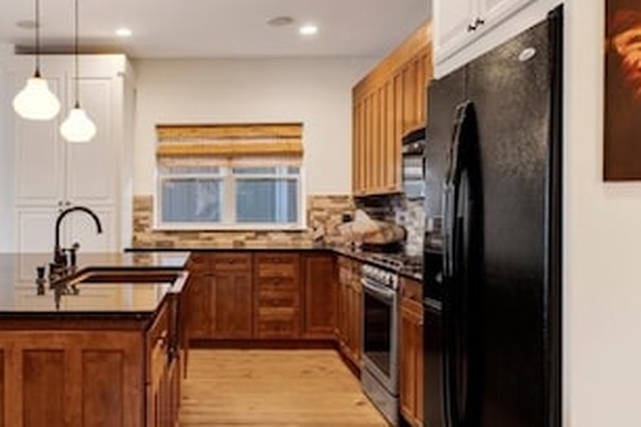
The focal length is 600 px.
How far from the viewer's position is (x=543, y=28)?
1.68 metres

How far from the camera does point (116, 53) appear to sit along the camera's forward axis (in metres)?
5.14

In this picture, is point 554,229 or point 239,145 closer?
point 554,229

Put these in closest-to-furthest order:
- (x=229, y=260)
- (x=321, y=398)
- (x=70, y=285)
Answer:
(x=70, y=285)
(x=321, y=398)
(x=229, y=260)

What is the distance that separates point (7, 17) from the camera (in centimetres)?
422

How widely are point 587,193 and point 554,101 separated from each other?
242 mm

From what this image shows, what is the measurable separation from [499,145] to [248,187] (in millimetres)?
4128

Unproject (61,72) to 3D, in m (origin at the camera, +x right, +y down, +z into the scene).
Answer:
(-2.22, -1.21, 4.82)

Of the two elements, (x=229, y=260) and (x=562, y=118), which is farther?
(x=229, y=260)

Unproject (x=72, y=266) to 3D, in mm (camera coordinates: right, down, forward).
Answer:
(-1208, 260, 2734)

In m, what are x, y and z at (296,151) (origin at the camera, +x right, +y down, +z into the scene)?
(-0.27, -0.59, 5.79)

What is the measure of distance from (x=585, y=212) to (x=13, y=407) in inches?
63.0

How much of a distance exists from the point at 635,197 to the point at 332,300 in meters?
3.70

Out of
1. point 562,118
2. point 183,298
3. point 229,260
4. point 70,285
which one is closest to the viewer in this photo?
point 562,118

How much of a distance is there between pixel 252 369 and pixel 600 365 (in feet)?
10.5

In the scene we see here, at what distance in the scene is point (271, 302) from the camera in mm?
5142

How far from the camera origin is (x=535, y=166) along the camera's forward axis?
171cm

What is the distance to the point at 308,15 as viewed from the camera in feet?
15.0

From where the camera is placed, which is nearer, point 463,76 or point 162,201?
point 463,76

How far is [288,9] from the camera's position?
441cm

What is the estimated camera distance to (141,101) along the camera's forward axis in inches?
219

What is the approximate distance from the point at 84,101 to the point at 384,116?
8.08ft

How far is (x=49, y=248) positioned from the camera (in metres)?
4.85
